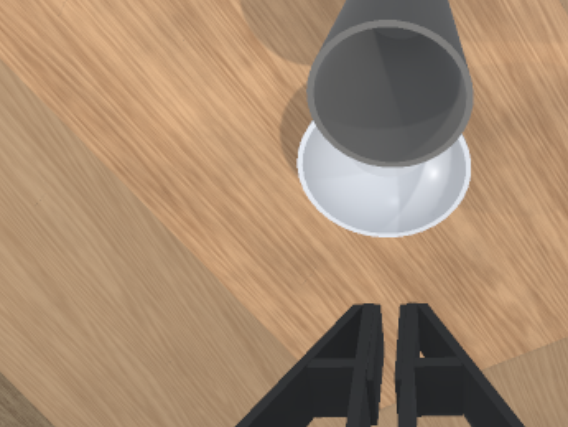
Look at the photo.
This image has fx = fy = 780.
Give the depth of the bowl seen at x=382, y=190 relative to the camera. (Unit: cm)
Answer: approx. 48.6 cm
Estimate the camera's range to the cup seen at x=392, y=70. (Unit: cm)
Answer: approx. 40.6 cm
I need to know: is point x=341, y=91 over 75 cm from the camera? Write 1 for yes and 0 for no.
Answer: 0
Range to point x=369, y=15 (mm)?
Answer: approx. 318 mm
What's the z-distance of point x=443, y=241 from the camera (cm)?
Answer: approx. 51.5 cm
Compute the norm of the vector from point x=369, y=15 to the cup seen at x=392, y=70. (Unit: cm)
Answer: approx. 9.0 cm
